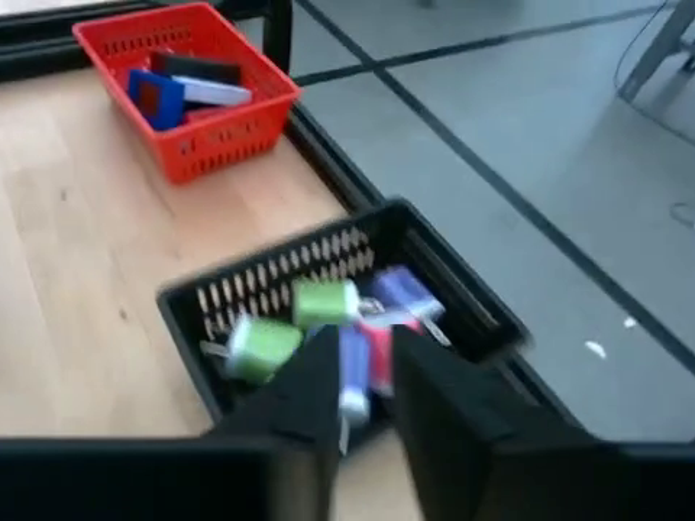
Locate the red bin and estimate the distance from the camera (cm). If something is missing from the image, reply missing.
(222, 138), 31.8 centimetres

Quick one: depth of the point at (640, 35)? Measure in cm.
about 250.6 centimetres

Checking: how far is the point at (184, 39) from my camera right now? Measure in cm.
about 37.0 centimetres

